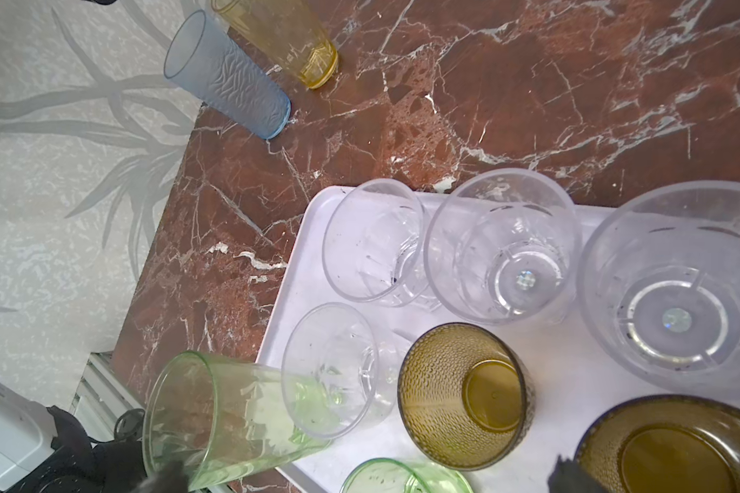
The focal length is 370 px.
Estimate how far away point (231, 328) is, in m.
0.47
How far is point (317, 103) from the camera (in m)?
0.48
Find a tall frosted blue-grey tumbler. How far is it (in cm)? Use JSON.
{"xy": [211, 68], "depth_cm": 41.7}
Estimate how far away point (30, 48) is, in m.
0.57
